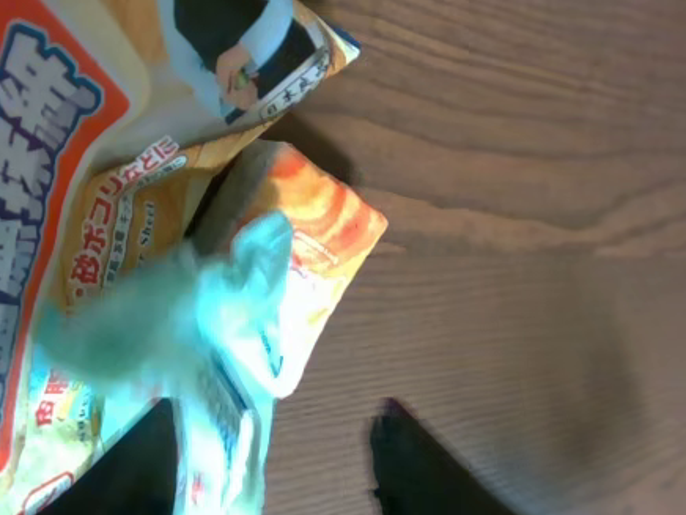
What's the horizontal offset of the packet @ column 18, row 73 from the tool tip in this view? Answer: left: 4.0 centimeters
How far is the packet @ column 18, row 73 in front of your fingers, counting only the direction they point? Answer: 1.5 centimeters
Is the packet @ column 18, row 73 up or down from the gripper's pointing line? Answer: up
